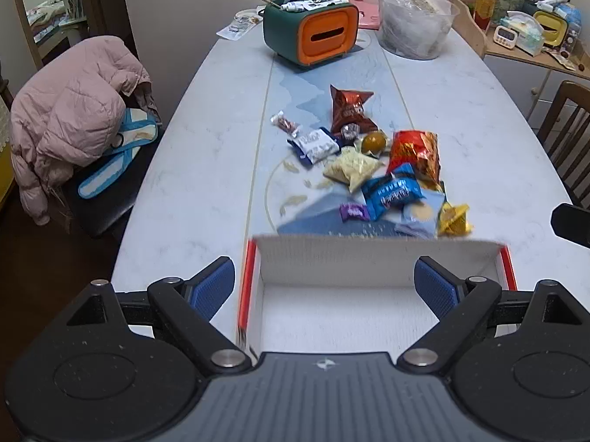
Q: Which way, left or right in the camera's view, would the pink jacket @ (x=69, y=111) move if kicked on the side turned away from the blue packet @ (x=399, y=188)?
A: right
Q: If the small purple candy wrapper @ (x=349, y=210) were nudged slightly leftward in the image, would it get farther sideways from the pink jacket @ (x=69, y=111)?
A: no
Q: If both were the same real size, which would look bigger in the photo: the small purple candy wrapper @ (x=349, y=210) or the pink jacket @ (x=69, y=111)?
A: the small purple candy wrapper
